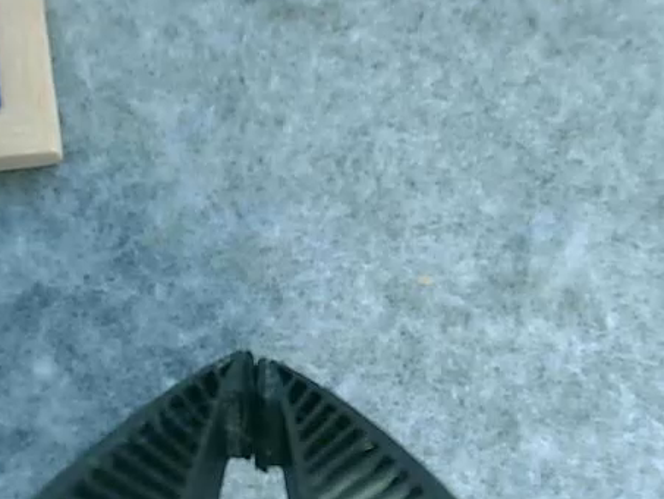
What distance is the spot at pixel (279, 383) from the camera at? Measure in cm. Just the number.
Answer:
11.4
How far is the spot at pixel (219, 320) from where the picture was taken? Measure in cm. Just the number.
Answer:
13.6
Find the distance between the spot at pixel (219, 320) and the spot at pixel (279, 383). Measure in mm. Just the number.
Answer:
27
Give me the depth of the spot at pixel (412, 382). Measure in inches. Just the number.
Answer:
5.6
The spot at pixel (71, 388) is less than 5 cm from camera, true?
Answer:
No
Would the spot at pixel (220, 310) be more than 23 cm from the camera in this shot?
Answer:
No
